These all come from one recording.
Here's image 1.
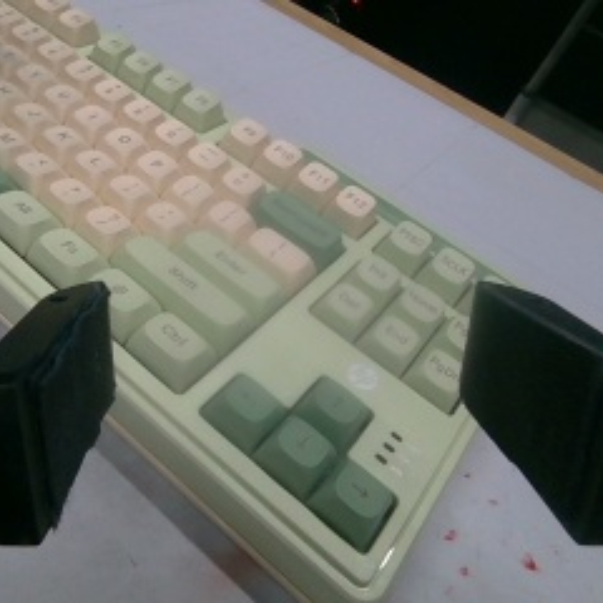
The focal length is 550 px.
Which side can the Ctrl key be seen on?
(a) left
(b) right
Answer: a
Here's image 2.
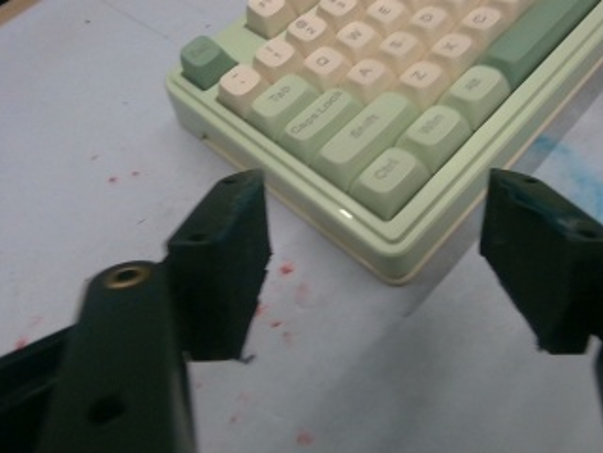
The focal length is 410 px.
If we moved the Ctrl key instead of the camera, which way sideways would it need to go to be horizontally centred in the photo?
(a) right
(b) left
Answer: b
